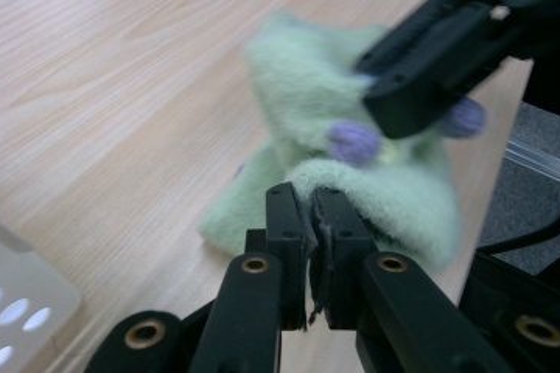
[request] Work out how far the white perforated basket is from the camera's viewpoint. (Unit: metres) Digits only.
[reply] 0.101
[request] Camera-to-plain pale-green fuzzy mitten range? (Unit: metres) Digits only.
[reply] 0.101
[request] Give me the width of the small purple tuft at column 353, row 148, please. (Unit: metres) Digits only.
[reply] 0.016
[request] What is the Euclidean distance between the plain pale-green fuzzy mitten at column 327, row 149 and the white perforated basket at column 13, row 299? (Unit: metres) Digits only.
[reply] 0.104
